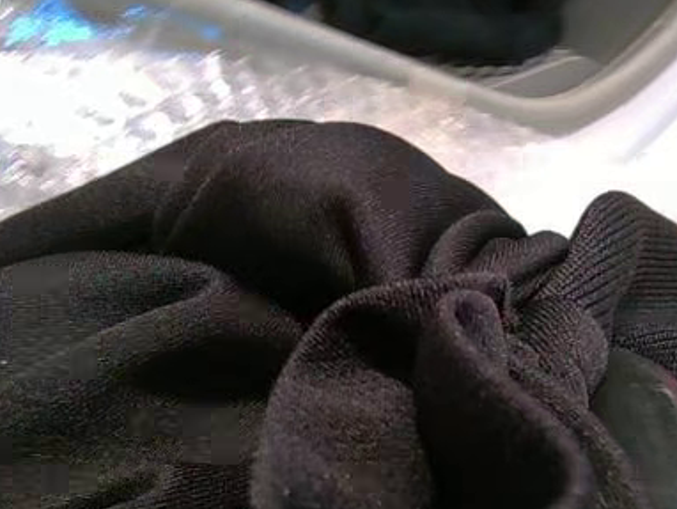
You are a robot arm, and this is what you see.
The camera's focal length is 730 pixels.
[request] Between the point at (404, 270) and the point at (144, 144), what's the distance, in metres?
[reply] around 0.12 metres
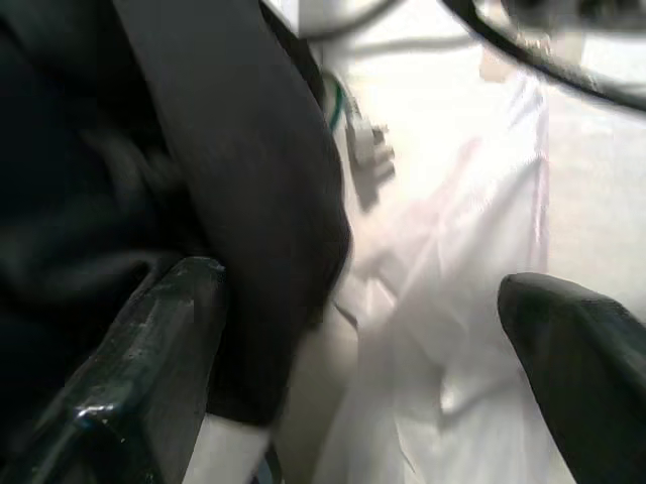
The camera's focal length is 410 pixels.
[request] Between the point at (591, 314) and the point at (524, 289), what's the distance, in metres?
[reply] around 0.02 metres
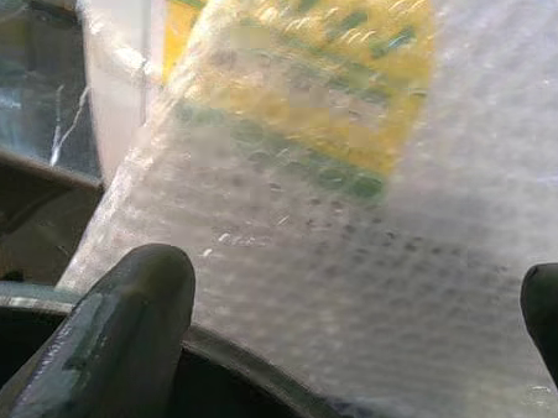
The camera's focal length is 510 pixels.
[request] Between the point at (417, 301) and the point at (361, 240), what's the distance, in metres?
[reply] around 0.03 metres
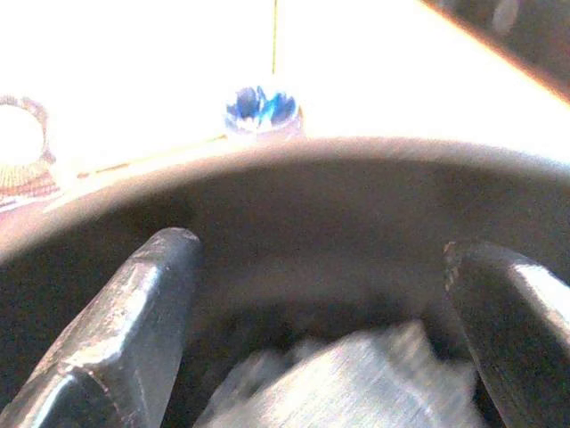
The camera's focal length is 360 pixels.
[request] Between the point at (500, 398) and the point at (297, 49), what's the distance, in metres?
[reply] around 0.91 metres
